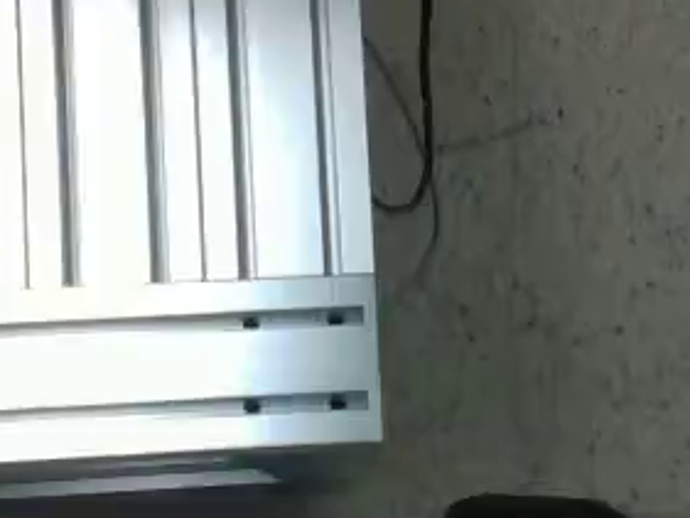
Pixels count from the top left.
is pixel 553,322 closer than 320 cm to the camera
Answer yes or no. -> yes
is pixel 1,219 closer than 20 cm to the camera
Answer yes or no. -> no
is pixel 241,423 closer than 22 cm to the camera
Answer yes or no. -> no
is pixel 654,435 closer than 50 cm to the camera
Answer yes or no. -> no
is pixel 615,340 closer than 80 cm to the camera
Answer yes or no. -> no
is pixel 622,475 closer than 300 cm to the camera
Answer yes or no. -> yes
